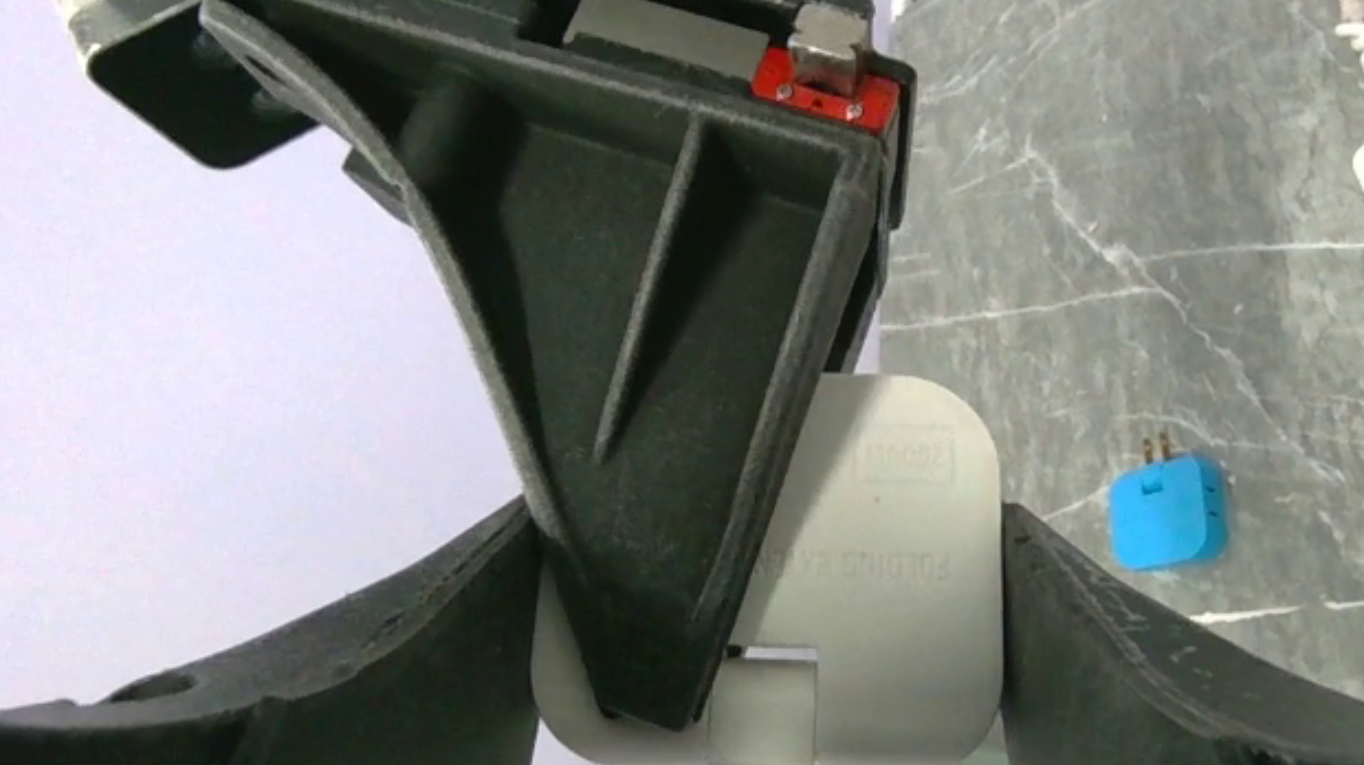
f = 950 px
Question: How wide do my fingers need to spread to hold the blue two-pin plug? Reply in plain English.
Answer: For the blue two-pin plug, the width is 6.3 centimetres.

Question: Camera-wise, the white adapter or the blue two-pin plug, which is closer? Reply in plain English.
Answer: Looking at the white adapter and the blue two-pin plug, the camera sits closer to the white adapter.

